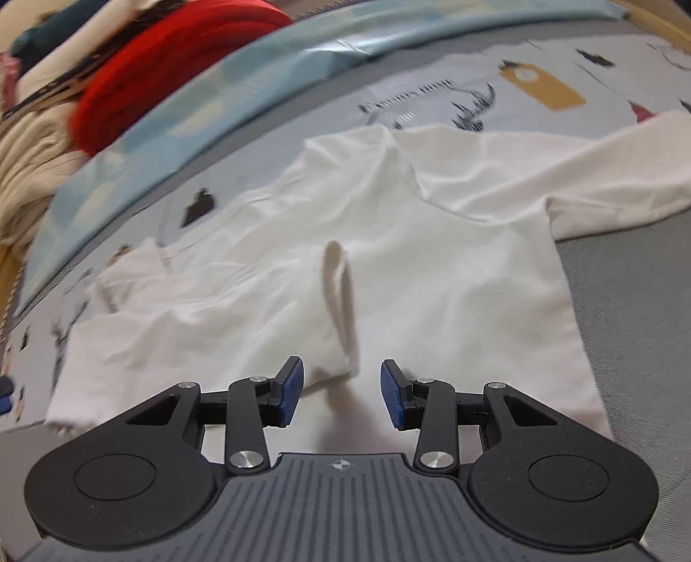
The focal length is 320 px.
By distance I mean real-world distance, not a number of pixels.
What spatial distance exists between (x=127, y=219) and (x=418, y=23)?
2.127ft

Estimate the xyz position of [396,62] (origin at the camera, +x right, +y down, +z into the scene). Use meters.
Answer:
(0.083, -0.339, 0.395)

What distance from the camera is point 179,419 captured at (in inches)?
2.69

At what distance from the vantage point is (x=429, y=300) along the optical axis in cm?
19.9

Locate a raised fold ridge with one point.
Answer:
(340, 294)

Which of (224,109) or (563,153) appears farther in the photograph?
(224,109)

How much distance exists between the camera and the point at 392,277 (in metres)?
0.217

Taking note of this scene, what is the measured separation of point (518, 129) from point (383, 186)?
15.4 centimetres

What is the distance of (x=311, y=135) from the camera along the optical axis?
363 mm

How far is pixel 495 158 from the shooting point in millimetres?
242

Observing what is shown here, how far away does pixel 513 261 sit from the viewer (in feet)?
0.581

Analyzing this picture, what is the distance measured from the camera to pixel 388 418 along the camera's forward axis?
174 millimetres

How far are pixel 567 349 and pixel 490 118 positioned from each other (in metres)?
0.240

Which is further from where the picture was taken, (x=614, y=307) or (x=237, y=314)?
(x=237, y=314)

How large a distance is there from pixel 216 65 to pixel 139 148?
24.5 cm

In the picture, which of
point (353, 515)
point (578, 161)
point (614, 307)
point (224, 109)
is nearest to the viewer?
point (353, 515)

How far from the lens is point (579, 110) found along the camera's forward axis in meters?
0.235

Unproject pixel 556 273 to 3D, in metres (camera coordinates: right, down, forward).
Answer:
(0.128, -0.009, 0.162)
